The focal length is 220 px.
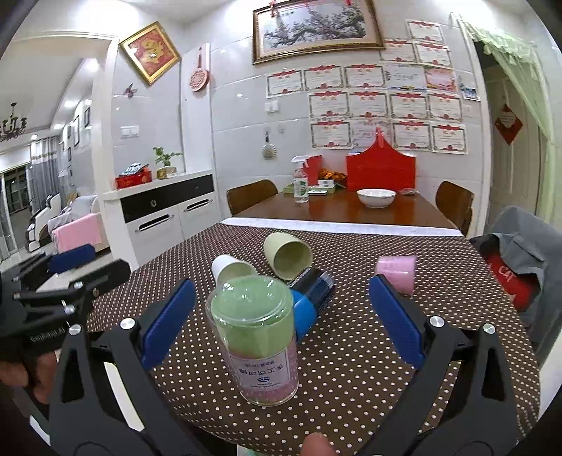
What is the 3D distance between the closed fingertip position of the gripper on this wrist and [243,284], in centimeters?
5.3

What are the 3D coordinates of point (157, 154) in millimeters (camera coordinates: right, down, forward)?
(-923, -461, 1362)

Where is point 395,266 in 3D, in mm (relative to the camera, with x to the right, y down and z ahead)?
(181, 79, 307)

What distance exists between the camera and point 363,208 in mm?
831

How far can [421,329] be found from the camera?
0.063 metres

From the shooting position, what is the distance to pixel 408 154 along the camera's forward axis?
41.13 inches

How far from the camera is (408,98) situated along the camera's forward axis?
3.482 feet

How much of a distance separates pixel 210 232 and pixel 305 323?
0.522 meters

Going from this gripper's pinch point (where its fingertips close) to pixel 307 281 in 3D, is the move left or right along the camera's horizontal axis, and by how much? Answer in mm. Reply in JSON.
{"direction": "right", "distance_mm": 34}

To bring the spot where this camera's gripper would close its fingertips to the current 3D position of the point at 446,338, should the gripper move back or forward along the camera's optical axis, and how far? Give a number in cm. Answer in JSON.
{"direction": "back", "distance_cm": 7.7}

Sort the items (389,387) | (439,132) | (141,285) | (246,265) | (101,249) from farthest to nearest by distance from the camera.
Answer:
(101,249), (439,132), (141,285), (246,265), (389,387)

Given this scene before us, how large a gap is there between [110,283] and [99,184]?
1664 millimetres

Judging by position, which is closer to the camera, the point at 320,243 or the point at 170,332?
the point at 170,332

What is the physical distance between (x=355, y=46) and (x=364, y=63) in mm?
135

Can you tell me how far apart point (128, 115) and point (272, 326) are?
1.772 meters

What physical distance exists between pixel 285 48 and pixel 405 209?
4.470ft

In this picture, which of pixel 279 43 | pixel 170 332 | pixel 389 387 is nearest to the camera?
pixel 170 332

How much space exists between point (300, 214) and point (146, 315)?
75.4cm

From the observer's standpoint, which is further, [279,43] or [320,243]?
[279,43]

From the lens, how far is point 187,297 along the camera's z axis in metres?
0.100

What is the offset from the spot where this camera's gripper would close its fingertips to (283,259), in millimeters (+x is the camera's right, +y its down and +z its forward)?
(1, 50, 298)

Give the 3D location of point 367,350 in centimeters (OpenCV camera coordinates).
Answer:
(10.8, 17.0, 22.1)

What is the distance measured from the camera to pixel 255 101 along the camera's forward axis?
1451 millimetres

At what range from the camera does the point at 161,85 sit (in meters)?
1.412

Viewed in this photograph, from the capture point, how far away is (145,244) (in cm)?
114.7

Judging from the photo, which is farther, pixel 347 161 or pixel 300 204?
pixel 347 161

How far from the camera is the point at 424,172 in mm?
1170
